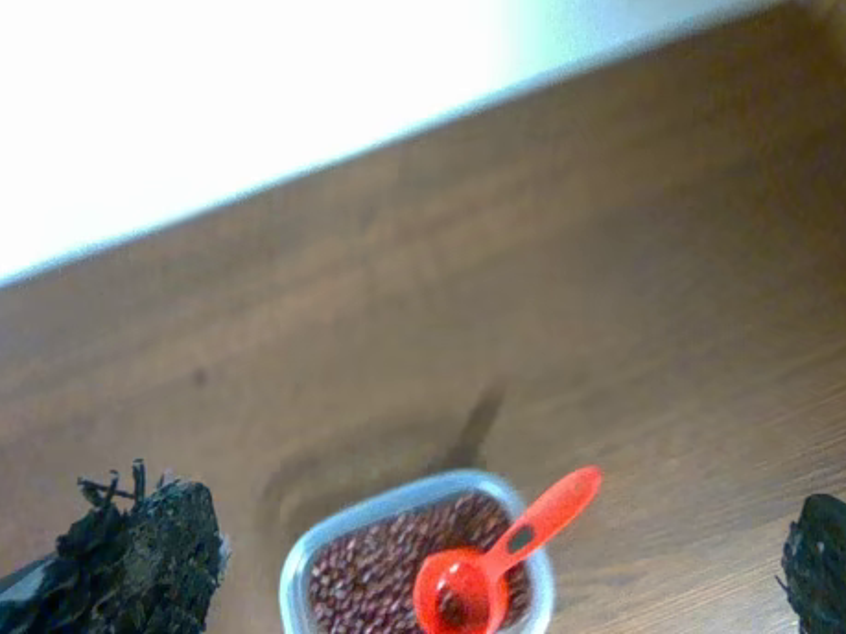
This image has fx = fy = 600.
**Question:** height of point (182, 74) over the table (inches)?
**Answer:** 5.4 in

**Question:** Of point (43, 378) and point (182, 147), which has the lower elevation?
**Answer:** Point (43, 378)

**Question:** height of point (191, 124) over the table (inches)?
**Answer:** 3.6 in

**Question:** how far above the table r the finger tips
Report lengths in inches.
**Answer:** 14.2 in

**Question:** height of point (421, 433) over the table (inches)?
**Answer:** 0.0 in

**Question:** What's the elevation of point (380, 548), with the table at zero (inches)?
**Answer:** 1.9 in

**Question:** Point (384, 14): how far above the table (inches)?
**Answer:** 5.0 in

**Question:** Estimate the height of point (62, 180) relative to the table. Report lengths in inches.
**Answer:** 3.2 in

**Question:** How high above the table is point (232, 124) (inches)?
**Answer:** 3.0 in

